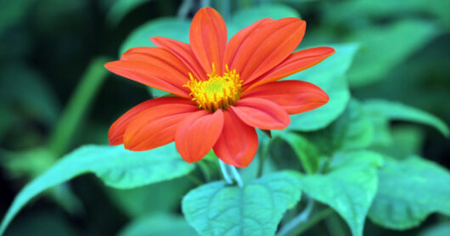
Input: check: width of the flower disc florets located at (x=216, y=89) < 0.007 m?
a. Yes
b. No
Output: b. No
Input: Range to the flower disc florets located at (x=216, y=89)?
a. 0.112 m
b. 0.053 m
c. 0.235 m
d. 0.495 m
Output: c. 0.235 m
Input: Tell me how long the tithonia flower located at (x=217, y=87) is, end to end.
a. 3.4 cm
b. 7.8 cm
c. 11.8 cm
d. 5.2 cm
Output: b. 7.8 cm
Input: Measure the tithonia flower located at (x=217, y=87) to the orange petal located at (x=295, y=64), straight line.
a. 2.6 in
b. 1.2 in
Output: b. 1.2 in
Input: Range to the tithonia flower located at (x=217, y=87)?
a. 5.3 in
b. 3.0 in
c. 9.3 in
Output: c. 9.3 in
